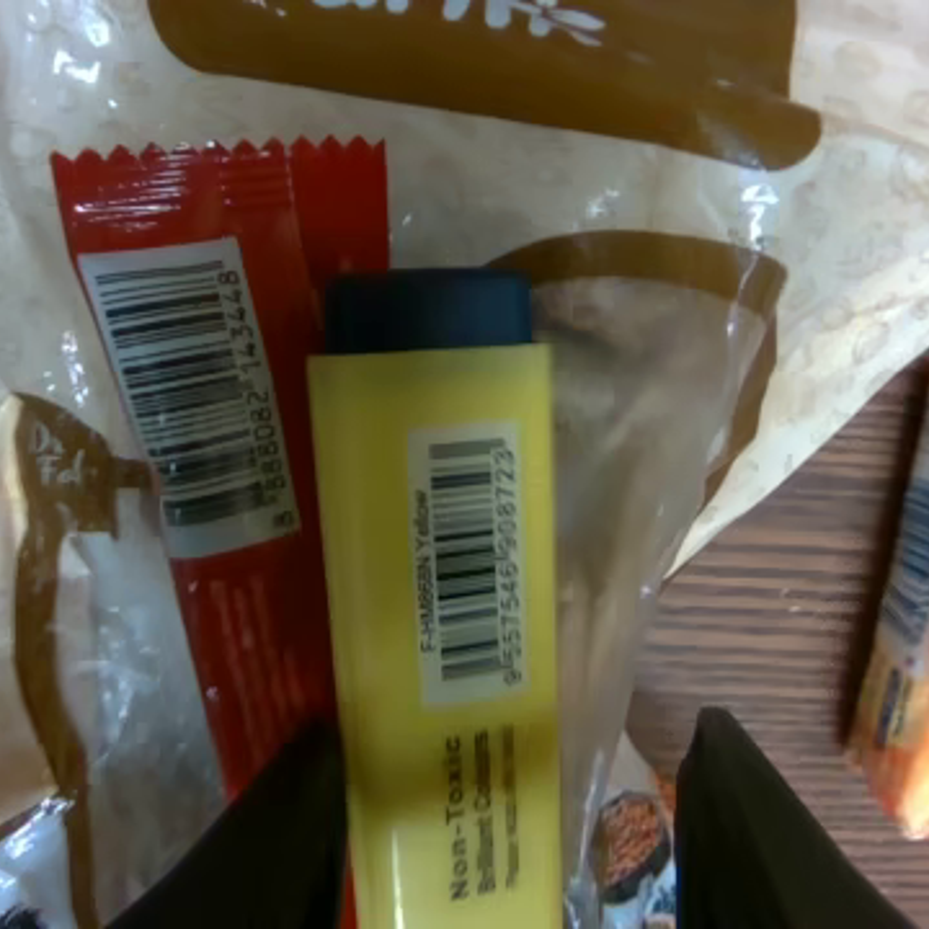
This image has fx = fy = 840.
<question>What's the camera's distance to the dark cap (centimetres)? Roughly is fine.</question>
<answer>It's roughly 8 cm from the lens.</answer>
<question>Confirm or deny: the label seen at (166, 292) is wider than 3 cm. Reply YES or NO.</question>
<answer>NO.</answer>
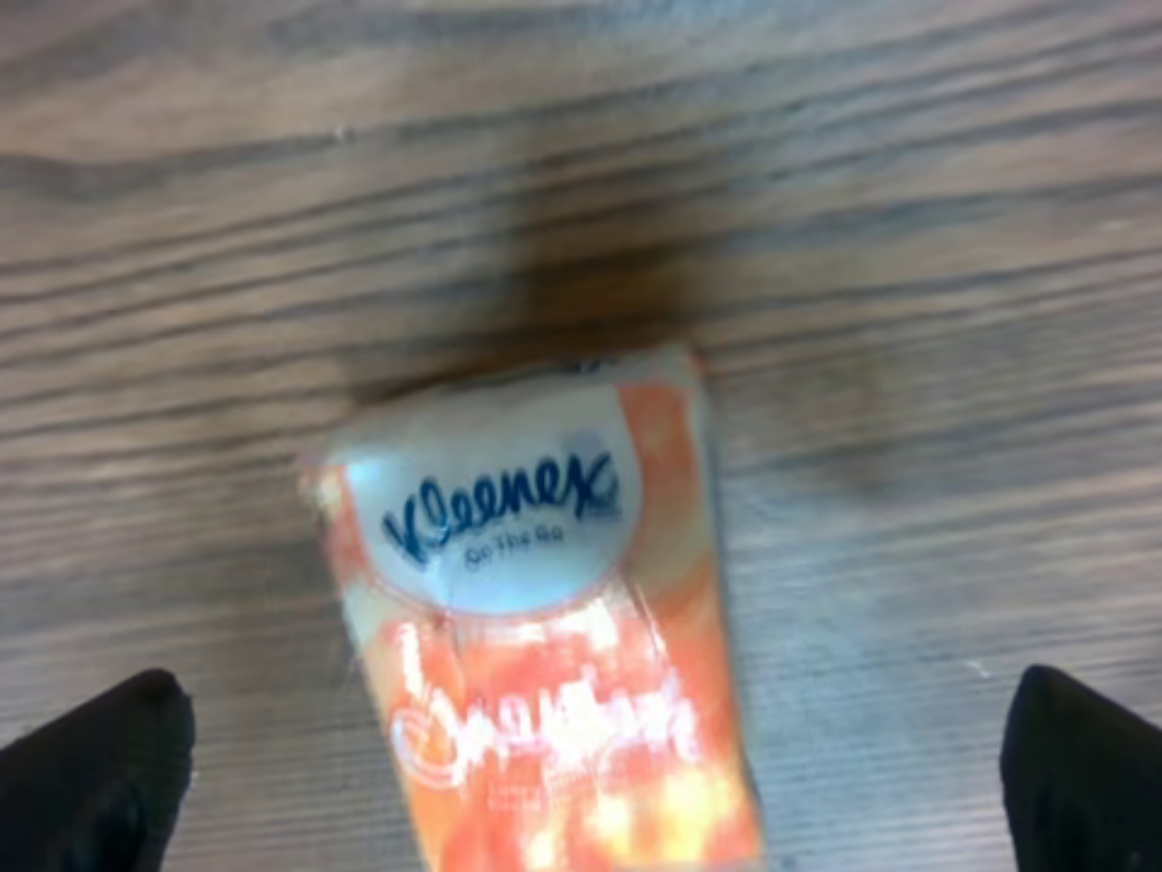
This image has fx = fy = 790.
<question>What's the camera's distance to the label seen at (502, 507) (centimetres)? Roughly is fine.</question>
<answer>It's roughly 10 cm from the lens.</answer>
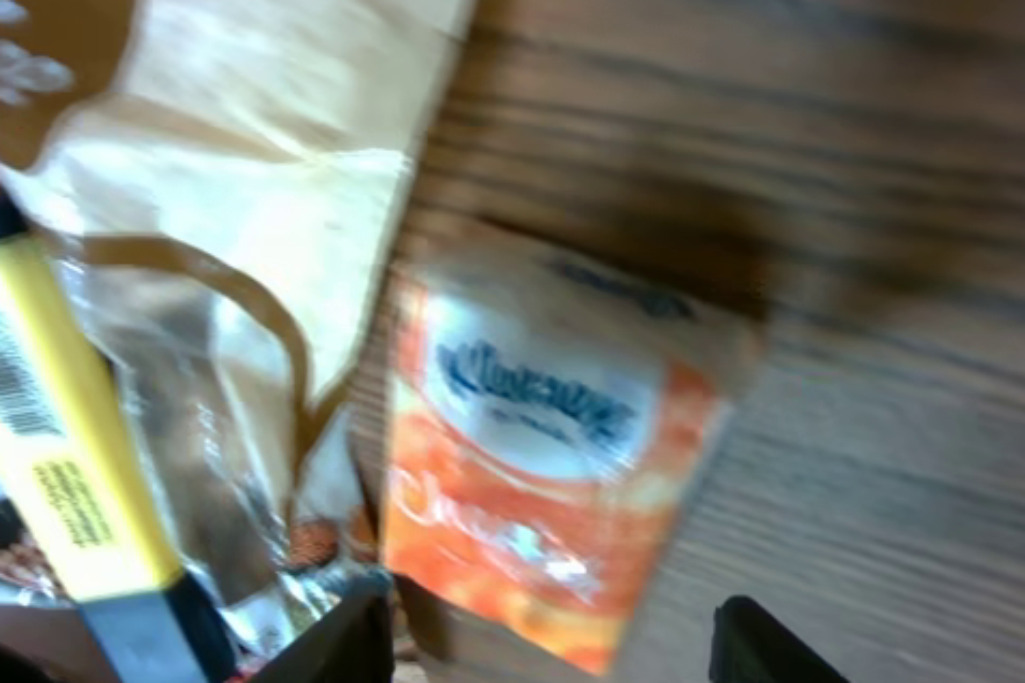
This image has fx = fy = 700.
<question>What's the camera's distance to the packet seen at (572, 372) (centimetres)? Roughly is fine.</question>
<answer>It's roughly 10 cm from the lens.</answer>
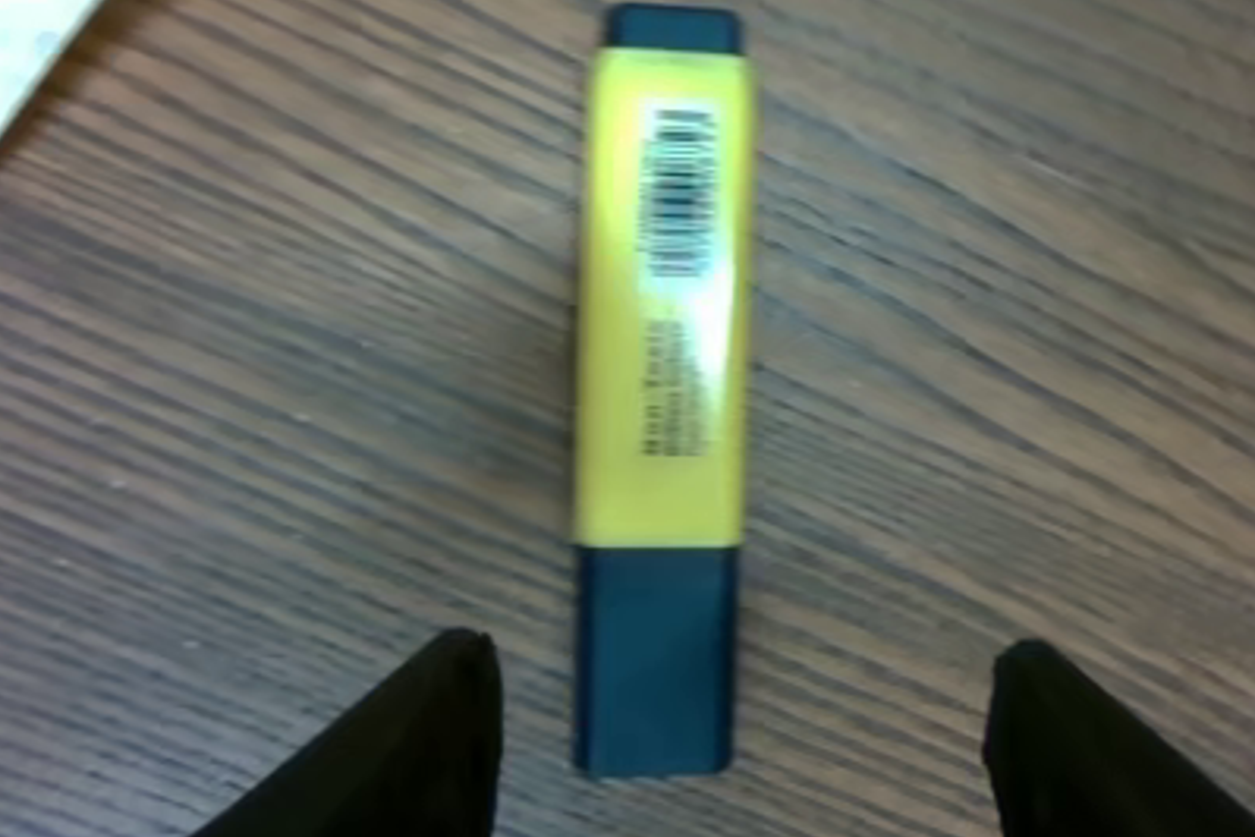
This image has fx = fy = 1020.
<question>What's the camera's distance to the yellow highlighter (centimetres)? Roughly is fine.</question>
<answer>It's roughly 15 cm from the lens.</answer>
